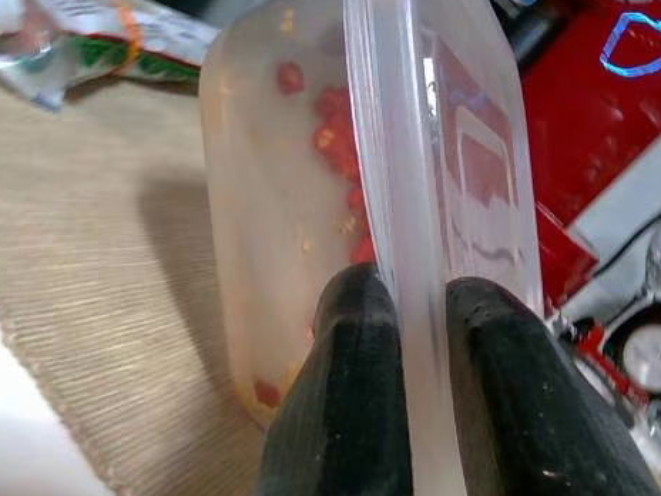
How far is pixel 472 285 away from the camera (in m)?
0.090

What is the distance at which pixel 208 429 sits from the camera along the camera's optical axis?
132 millimetres

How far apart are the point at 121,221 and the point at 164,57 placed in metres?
0.114

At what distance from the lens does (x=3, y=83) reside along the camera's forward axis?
6.97 inches

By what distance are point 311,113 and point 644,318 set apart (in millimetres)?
420

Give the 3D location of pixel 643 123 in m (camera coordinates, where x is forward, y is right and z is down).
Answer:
(0.379, 0.217, -0.087)

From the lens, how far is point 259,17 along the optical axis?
0.156 m

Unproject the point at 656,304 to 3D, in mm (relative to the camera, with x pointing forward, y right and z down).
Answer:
(451, 270, 47)

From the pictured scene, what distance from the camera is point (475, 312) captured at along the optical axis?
0.079 m

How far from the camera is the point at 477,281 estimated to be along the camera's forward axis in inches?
3.60

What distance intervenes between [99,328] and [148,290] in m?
0.022

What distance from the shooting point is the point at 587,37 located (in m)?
0.377

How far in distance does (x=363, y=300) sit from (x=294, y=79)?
8.2 cm

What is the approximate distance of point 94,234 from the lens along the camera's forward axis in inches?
6.15

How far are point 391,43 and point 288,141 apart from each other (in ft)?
0.172

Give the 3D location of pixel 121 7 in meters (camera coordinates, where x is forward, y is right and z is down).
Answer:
(0.232, -0.083, -0.096)

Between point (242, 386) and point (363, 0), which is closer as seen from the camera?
point (363, 0)

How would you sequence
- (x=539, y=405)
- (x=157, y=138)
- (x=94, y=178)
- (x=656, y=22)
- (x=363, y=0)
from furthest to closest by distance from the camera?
(x=656, y=22) > (x=157, y=138) > (x=94, y=178) > (x=363, y=0) > (x=539, y=405)

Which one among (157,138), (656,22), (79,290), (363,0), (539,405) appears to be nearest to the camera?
(539,405)

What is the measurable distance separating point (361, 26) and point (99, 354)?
0.088m

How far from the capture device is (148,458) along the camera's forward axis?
0.378 feet

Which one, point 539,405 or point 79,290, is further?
point 79,290
